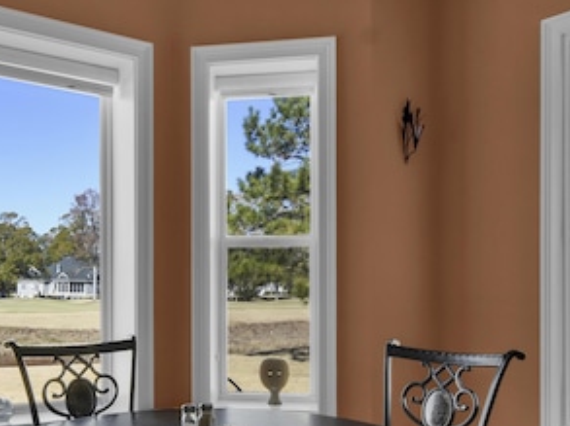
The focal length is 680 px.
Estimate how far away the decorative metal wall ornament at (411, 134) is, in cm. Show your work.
Edges: (406, 98), (406, 163)
Actual size ≈ 33.1 cm
Size in pixels = 163 − 98 = 65 px
Distance = focal length × actual size / size in pixels = 680 × 33.1 / 65 = 346.3 cm
